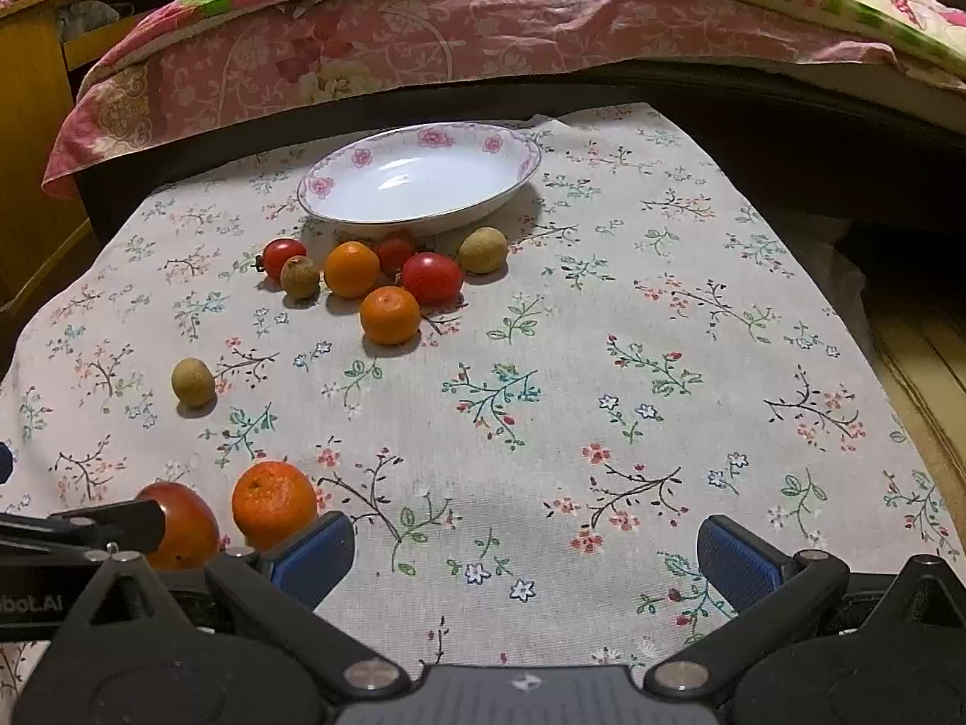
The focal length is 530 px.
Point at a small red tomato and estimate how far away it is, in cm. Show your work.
Position in the image: (432, 276)
Endpoints: (401, 279), (462, 279)
Size in the image = 462 - 401 = 61 px
Real size ≈ 3.4 cm
Distance = focal length × real size / size in the image = 530 × 3.4 / 61 = 29.5 cm
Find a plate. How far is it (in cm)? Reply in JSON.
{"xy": [436, 177], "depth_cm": 39.1}
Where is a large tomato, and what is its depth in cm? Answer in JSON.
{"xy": [188, 541], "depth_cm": 16.4}
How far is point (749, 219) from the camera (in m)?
0.35
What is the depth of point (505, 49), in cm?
42.3
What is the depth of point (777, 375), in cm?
24.8
